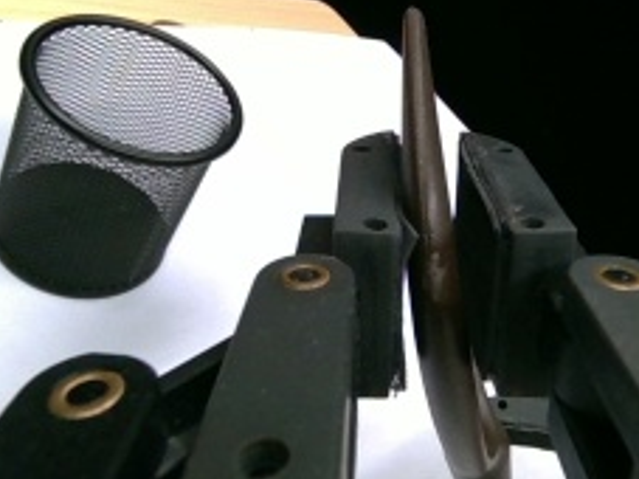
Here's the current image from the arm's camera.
* **length (the cup) (m):** 0.128
* **the cup measured width (m):** 0.079
